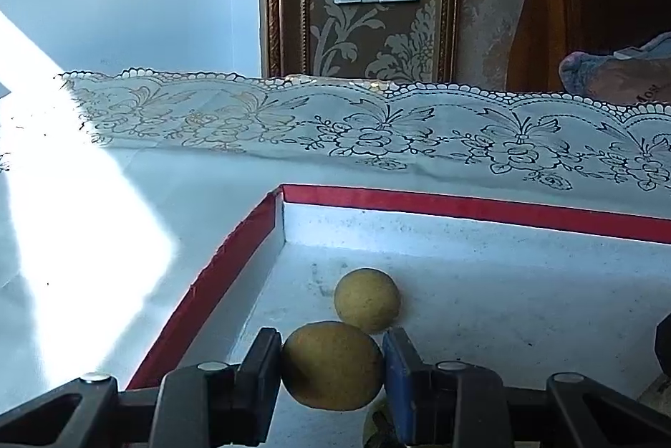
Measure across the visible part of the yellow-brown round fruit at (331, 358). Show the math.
Real span ≈ 2.5 cm
Edge pixels: (331, 321), (331, 409)
Span in pixels = 409 - 321 = 88 px
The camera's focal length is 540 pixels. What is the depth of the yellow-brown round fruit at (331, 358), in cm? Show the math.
Depth = focal length * real span / span in pixels = 540 * 2.5 / 88 = 15.3 cm
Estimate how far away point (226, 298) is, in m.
0.224
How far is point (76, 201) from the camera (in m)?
0.331
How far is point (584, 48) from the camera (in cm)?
107.1
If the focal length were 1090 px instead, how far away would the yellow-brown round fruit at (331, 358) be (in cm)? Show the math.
Depth = focal length * real span / span in pixels = 1090 * 2.5 / 88 = 31.0 cm
